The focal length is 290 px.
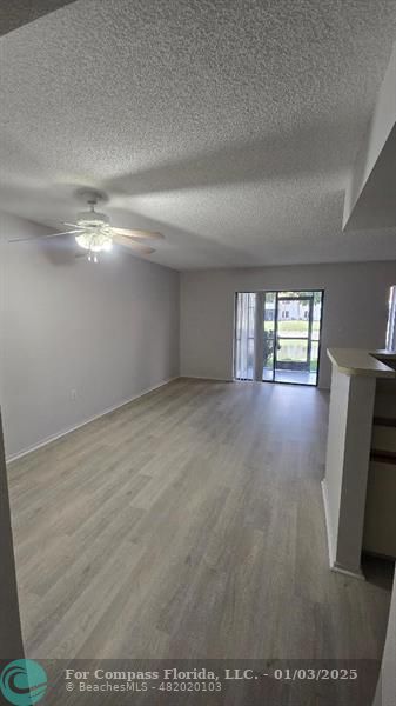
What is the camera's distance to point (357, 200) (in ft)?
5.56

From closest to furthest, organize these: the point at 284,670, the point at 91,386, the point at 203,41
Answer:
the point at 203,41
the point at 284,670
the point at 91,386

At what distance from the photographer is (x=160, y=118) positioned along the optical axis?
1422 millimetres

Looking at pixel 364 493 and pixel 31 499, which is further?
pixel 31 499

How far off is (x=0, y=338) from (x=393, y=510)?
10.6ft

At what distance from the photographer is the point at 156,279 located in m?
5.38

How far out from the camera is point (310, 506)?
2.23 meters

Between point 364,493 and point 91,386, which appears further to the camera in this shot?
point 91,386

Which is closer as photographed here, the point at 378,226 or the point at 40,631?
the point at 40,631

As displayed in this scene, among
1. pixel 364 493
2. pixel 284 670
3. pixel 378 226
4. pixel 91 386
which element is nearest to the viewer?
pixel 284 670

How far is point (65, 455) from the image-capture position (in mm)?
2957

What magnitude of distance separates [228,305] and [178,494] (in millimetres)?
4370

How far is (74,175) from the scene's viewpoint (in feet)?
6.62

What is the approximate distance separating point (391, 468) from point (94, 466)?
2379 millimetres

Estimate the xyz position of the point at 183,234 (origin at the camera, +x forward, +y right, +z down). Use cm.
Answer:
(347, -17, -140)

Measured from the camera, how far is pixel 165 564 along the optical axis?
171cm

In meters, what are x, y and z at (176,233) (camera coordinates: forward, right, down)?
(3.42, -0.25, -1.39)

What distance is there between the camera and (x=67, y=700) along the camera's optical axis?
111 cm

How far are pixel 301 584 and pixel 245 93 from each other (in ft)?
7.94

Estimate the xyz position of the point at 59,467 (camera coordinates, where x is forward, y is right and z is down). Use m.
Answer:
(2.73, -1.29, 1.07)

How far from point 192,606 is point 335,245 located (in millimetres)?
4122

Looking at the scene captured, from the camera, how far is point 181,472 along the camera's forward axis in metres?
2.68

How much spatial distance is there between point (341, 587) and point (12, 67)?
9.27 ft
